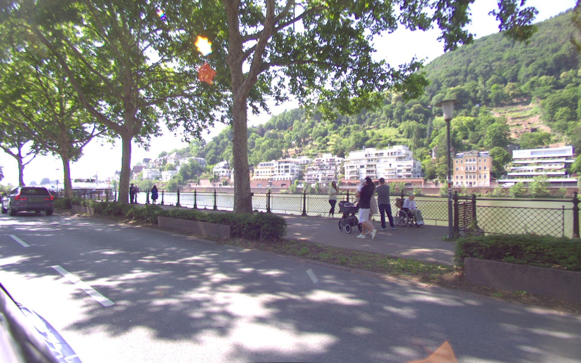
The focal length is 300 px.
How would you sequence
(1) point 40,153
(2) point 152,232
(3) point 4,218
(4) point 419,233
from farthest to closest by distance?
(1) point 40,153 → (3) point 4,218 → (2) point 152,232 → (4) point 419,233

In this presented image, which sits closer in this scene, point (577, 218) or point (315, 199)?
point (577, 218)

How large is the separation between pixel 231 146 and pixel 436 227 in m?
7.86

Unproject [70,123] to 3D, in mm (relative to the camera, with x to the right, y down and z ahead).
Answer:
(-20087, -5168, 28157)

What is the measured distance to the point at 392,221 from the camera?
402 inches

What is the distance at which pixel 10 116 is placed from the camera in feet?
89.8

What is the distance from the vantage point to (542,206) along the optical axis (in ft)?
23.8

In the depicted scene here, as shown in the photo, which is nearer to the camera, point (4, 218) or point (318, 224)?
point (318, 224)

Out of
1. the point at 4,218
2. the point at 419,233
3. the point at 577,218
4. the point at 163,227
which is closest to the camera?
the point at 577,218

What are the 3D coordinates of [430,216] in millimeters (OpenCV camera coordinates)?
(5439, 1328, 11380)

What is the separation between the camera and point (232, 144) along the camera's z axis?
11621 millimetres

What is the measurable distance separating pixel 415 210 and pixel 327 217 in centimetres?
468

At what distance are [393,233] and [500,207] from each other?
2.88 meters

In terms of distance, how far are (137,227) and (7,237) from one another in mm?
3727

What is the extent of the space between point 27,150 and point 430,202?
5233 centimetres

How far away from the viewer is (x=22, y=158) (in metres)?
44.5

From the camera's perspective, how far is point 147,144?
35411mm

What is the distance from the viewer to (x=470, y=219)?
8295 mm

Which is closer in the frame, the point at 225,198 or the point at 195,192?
the point at 225,198

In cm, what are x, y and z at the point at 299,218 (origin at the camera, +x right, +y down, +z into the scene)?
(61, 170, 1388)

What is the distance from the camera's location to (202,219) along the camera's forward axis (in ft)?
31.8

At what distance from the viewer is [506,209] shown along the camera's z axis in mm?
7842

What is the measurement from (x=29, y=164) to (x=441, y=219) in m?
57.8
